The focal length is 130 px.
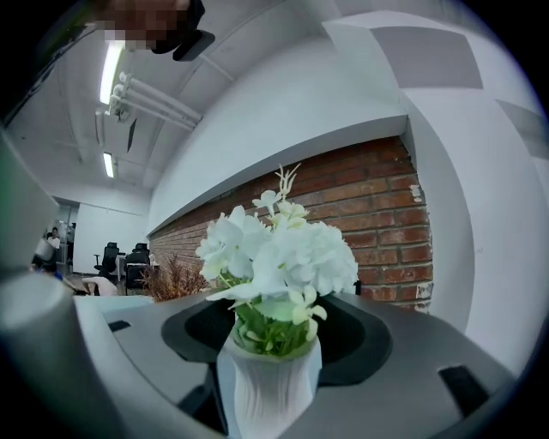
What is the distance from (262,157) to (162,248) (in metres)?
2.397

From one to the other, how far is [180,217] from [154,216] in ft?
5.037

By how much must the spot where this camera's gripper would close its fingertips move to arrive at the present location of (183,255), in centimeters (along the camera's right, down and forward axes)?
(-93.2, 26.3, 108.3)

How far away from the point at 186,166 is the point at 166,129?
1561 millimetres

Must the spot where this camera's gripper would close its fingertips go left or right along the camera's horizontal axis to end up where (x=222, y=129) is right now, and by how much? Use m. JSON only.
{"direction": "left", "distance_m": 0.381}

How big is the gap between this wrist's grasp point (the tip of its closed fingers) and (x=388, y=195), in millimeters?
490

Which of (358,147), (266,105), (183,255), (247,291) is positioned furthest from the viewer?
(183,255)

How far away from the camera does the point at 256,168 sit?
0.564 meters

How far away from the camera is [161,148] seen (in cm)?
203.5

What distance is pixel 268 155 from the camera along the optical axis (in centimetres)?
49.1

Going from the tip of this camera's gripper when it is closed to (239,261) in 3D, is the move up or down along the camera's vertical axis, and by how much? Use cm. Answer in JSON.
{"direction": "up", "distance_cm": 3.3}

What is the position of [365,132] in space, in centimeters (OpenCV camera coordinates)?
(31.5, -31.6, 32.5)

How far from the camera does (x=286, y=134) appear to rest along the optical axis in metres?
0.458

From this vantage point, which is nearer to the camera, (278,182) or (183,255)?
(278,182)

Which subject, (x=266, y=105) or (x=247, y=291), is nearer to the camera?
(x=247, y=291)

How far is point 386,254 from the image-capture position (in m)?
0.330

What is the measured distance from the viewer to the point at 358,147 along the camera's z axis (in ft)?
1.365

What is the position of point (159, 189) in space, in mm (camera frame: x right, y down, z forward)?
(-2512, -826, 2302)

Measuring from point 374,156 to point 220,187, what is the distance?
2.542ft

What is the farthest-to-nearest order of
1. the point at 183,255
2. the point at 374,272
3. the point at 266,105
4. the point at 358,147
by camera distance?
1. the point at 183,255
2. the point at 266,105
3. the point at 358,147
4. the point at 374,272

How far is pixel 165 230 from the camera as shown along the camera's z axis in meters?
1.849

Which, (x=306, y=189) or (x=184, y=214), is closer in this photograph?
(x=306, y=189)

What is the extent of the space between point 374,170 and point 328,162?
18.2 centimetres

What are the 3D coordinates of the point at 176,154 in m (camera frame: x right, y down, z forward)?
(-1.718, -1.274, 1.830)

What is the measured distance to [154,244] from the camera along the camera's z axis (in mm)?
2460

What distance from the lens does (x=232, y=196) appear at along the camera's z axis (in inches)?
31.93

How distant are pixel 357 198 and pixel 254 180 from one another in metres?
0.537
